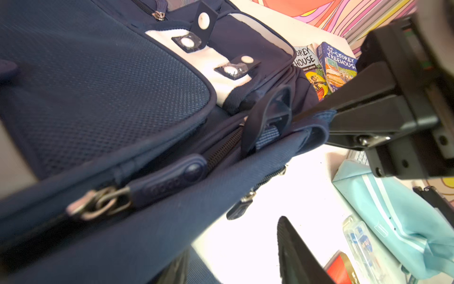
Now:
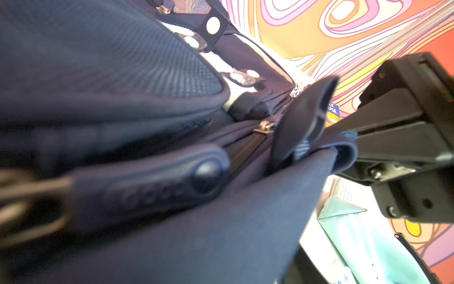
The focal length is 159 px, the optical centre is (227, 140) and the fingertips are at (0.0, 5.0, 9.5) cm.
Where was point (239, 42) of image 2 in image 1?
[235, 22]
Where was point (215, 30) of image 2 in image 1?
[206, 25]
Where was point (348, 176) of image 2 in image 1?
[339, 145]
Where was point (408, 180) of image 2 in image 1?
[392, 144]
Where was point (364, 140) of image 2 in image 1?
[342, 117]
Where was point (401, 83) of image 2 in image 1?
[381, 55]
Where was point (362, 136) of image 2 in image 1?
[340, 113]
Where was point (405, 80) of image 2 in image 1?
[384, 52]
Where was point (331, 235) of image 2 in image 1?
[346, 194]
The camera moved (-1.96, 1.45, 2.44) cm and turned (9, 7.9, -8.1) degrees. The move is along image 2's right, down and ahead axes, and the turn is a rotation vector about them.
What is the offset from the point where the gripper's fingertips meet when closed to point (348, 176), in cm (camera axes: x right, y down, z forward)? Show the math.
Same point in image 1: (339, 145)
Lens distortion: small
With the camera's turn undone = (339, 145) rotated by (-9, -7.9, 8.1) degrees = (308, 182)
Parallax in x = 308 - 348 = -40 px
Pixels from centre = 308 - 227 = 81 px
Depth = (focal length * move right - pixels from centre * move ahead) / parallax = (159 * (-1.96) - 81 * 2.44) / (-40) = (-311.64 - 197.64) / (-40) = -509.28 / (-40) = 12.7 cm
Right of the camera: about 9.7 cm
Down from the camera: about 2.7 cm
Offset = (right, down, depth) - fingertips = (9.7, 2.7, 12.7) - (0.0, 5.0, 9.5) = (9.7, -2.3, 3.2) cm
Would the fingertips close on that exact spot? no
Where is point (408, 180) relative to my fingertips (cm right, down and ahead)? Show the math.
Same point in image 1: (392, 144)
Lens distortion: small
With the camera's turn undone = (392, 144) rotated by (-9, -7.9, 8.1) degrees = (352, 187)
Parallax in x = 352 - 408 = -56 px
Pixels from centre = 352 - 227 = 125 px
Depth = (focal length * move right - pixels from centre * move ahead) / parallax = (159 * (-1.96) - 125 * 2.44) / (-56) = (-311.64 - 305) / (-56) = -616.64 / (-56) = 11.0 cm
Right of the camera: about 12.7 cm
Down from the camera: about 2.7 cm
Offset = (right, down, depth) - fingertips = (12.7, 2.7, 11.0) - (0.0, 5.0, 9.5) = (12.7, -2.3, 1.5) cm
Would the fingertips close on that exact spot? no
